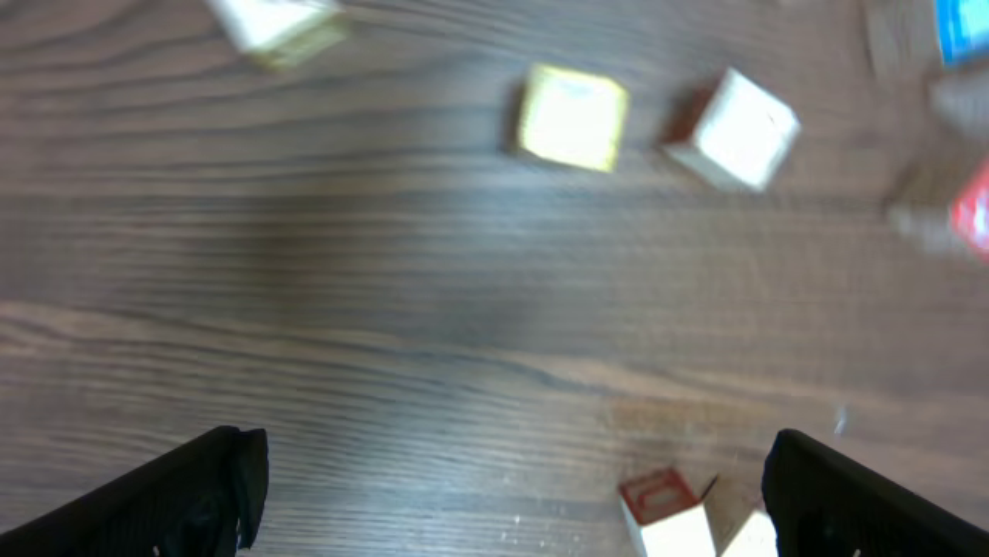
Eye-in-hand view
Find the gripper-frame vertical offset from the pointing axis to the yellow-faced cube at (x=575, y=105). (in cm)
Up by 5.0 cm.
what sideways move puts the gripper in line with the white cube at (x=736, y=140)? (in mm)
Right by 90 mm.
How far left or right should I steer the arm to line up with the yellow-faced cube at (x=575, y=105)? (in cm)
Right by 2.8 cm.
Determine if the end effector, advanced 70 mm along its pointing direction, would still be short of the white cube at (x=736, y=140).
Yes.
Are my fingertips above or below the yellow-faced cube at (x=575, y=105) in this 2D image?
Below.
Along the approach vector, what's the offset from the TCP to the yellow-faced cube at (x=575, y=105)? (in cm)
~10.9 cm.
